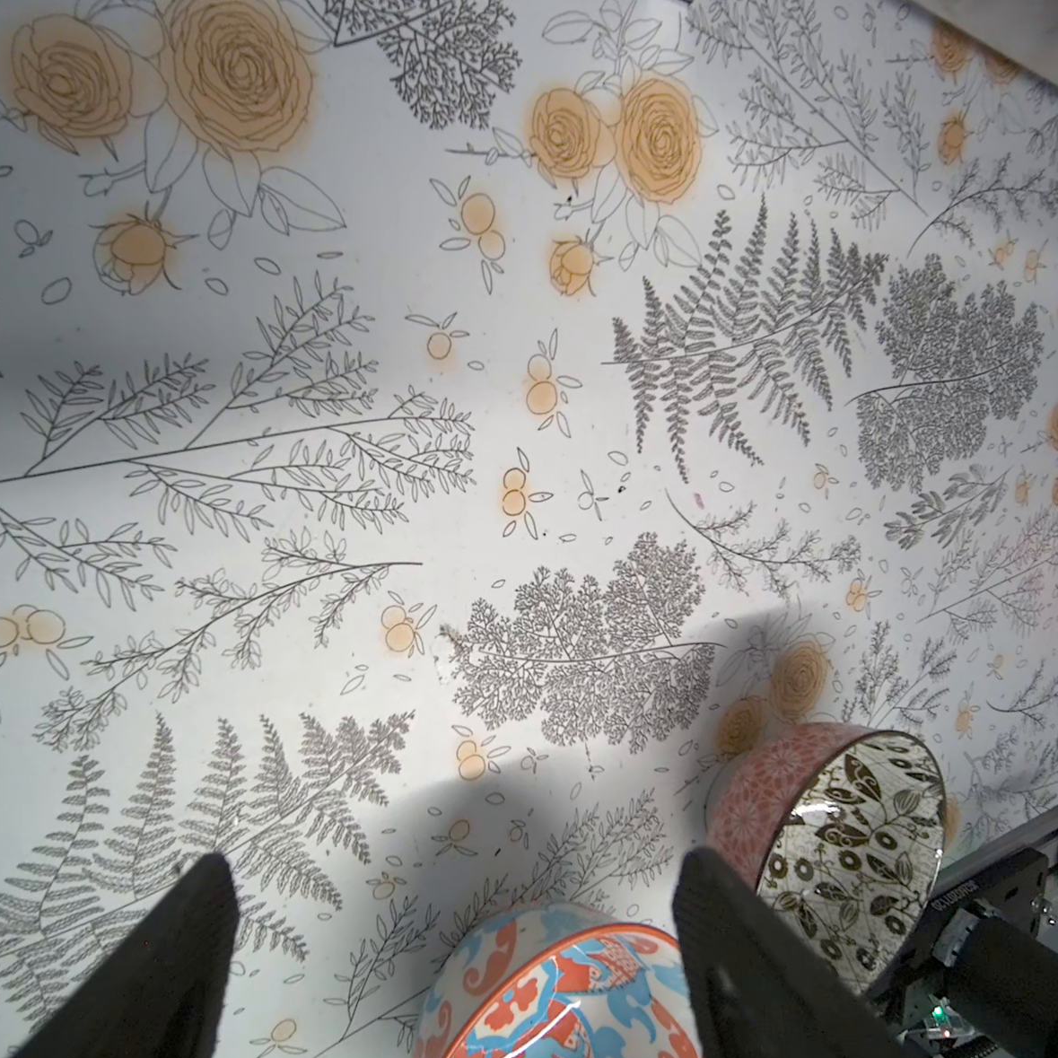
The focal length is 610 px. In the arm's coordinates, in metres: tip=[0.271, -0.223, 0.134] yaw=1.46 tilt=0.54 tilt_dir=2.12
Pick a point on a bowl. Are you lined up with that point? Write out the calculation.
Bowl: at (557, 996)
Going straight down, the gripper lands at: (298, 649)
Offset right in the image ≈ 0.100 m
Offset up in the image ≈ -0.155 m
Image right, in the arm's axes = (cos(yaw), sin(yaw)) = (cos(1.46), sin(1.46)) = (0.111, 0.994)
Image up, in the arm's axes = (-sin(yaw), cos(yaw)) = (-0.994, 0.111)
Move = offset right × image right + offset up × image up = 0.100 × (0.111, 0.994) + (-0.155) × (-0.994, 0.111) = (0.165, 0.082) m
Goal = tip + move = (0.271, -0.223) + (0.165, 0.082) = (0.436, -0.141) m
Distance to move = √(0.165² + 0.082²) = 0.184 m
Lined up (within 0.02 m)? 0.184 ≥ 0.02, so no
